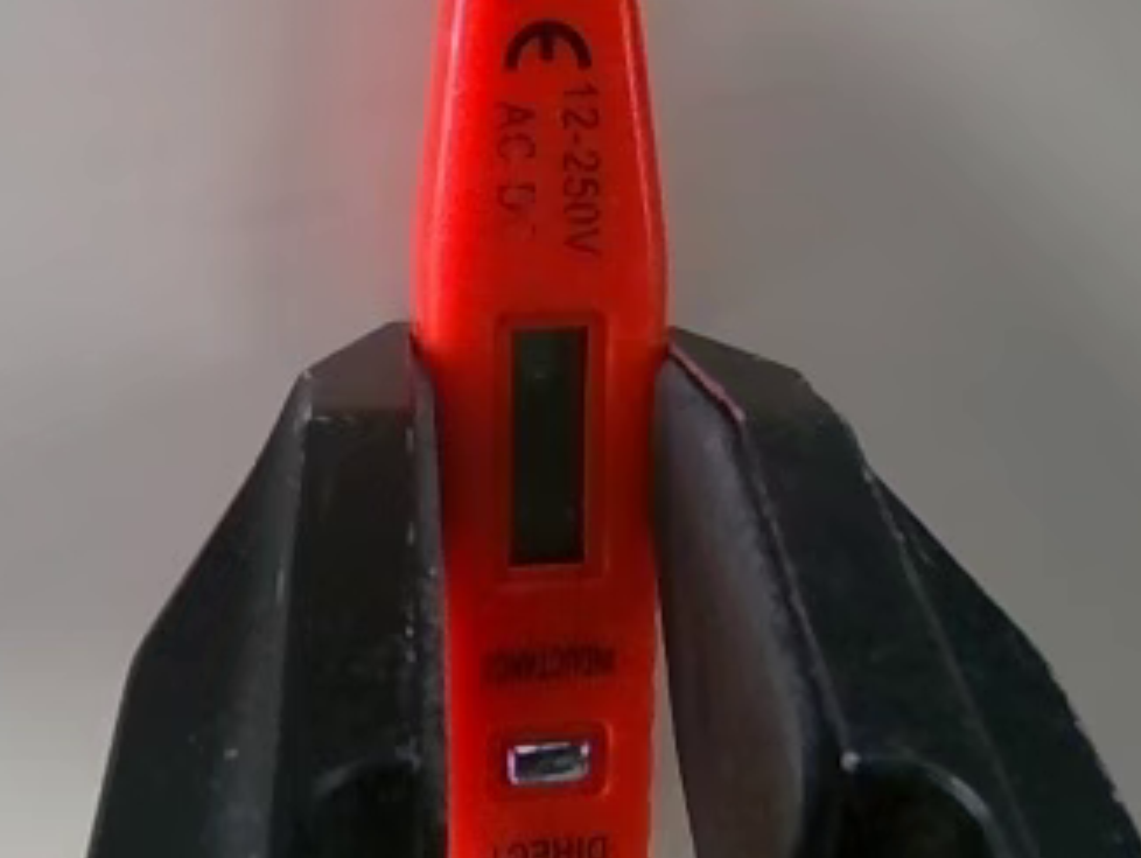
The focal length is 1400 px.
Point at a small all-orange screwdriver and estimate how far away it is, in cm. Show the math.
Position in the image: (537, 159)
Opposite edges: (414, 250), (663, 250)
Apparent span = 663 − 414 = 249 px
Actual span ≈ 1.6 cm
Depth = focal length × actual span ÷ apparent span = 1400 × 1.6 ÷ 249 = 9.0 cm
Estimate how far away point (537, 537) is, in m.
0.092
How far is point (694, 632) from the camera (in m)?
0.081
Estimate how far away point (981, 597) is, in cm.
7.0
